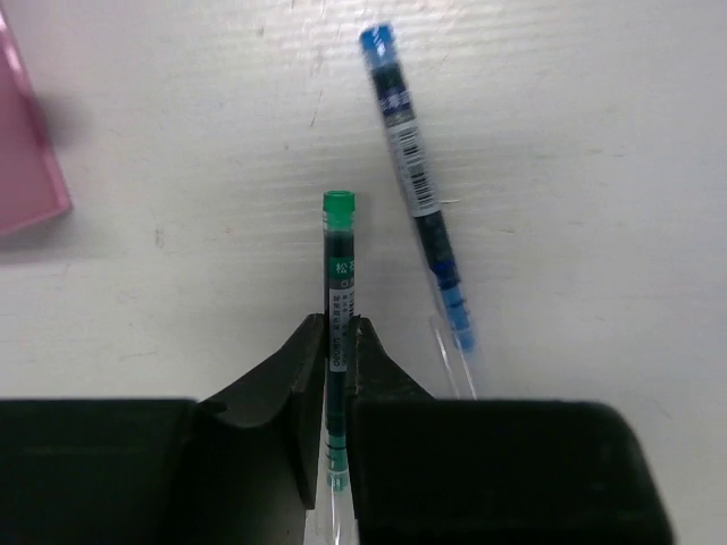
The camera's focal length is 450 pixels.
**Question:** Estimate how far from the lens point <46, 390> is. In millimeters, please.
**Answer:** 188 mm

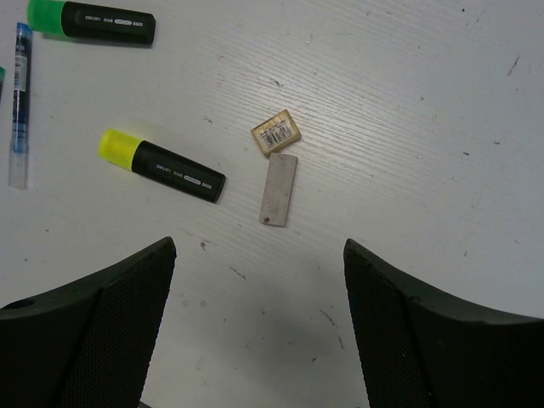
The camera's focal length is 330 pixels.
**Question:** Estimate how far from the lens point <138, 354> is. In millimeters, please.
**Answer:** 109 mm

